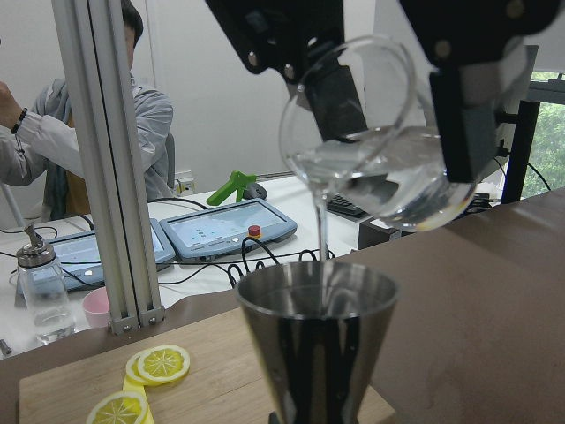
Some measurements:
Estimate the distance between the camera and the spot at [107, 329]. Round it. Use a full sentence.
The range from the camera to the spot at [107, 329] is 0.5 m.
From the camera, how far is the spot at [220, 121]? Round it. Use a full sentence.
The camera's distance to the spot at [220, 121] comes out to 2.6 m.
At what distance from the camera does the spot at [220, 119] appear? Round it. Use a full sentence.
From where the picture was taken, the spot at [220, 119] is about 2.6 m away.
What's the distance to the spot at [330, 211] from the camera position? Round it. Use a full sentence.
Seen from the camera, the spot at [330, 211] lies at a depth of 1.2 m.
